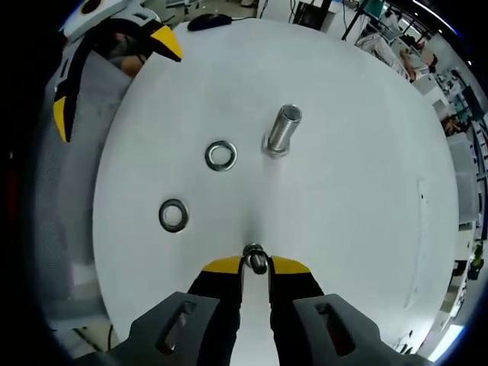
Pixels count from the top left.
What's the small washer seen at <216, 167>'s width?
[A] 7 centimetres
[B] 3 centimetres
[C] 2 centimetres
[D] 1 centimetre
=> B
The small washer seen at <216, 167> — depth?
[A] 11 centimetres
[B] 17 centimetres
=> B
